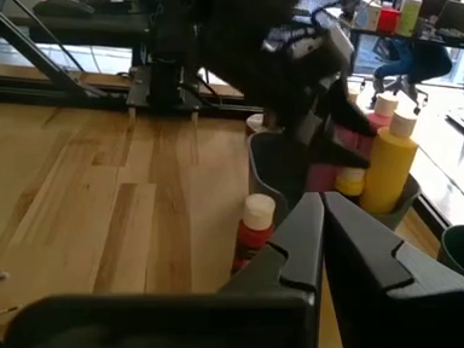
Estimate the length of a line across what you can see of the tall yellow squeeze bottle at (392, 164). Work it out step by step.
Real span ≈ 4.5 cm
Edge pixels: (371, 157), (408, 170)
Span in pixels = √((408 − 371)² + (170 − 157)²) = 39 px
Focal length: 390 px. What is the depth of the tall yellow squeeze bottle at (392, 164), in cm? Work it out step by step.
Distance = focal length × real span ÷ span in pixels = 390 × 4.5 ÷ 39 = 45.0 cm
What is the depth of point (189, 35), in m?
0.633
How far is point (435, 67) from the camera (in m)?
2.911
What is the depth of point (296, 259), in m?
0.067
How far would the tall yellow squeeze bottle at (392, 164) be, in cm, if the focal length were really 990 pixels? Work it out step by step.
Distance = focal length × real span ÷ span in pixels = 990 × 4.5 ÷ 39 = 114.2 cm
